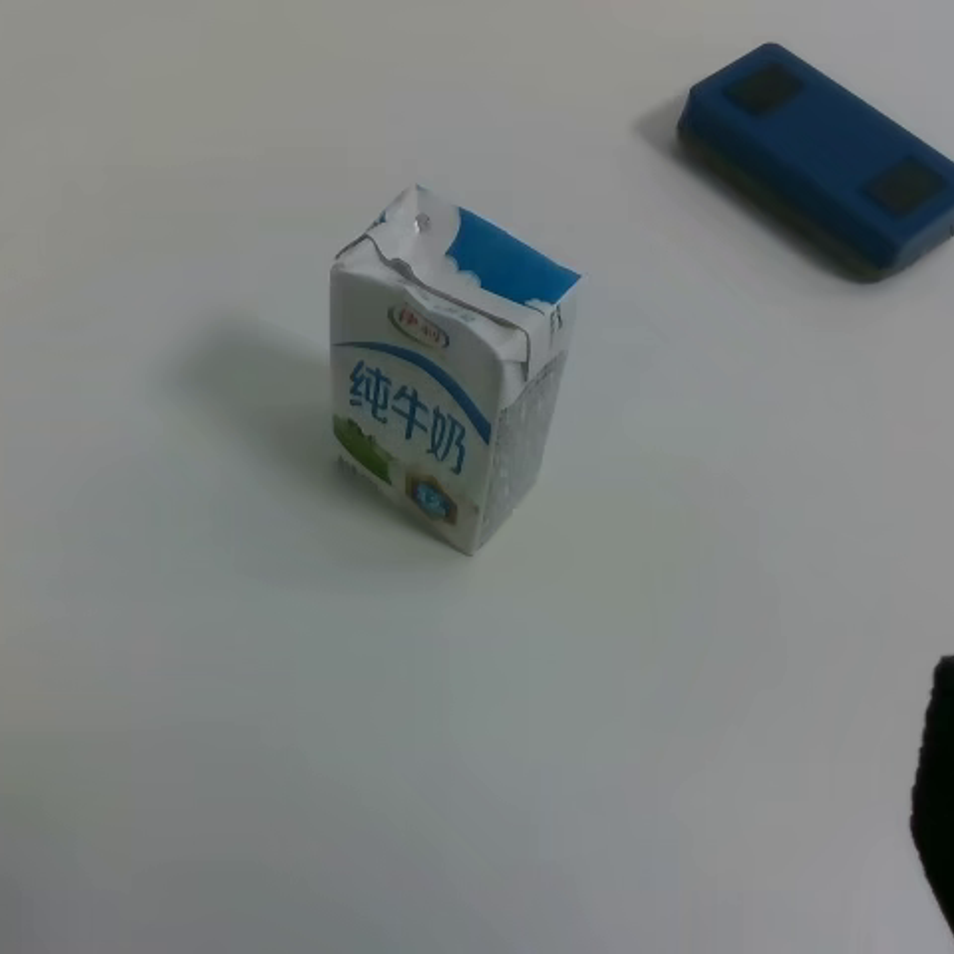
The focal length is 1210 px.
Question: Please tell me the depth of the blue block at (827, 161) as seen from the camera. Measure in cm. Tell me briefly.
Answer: Seen from the camera, the blue block at (827, 161) lies at a depth of 48.7 cm.

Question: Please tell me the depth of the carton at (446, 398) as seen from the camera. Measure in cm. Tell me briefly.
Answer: Seen from the camera, the carton at (446, 398) lies at a depth of 36.2 cm.

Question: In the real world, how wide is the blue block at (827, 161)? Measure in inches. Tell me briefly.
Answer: The width across the blue block at (827, 161) works out to 2.4 in.

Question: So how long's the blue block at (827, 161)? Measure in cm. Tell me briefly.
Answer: The overall length of the blue block at (827, 161) works out to 11.7 cm.

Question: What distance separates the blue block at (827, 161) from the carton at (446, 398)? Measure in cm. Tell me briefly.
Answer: From the blue block at (827, 161) to the carton at (446, 398) it is 22.5 cm.

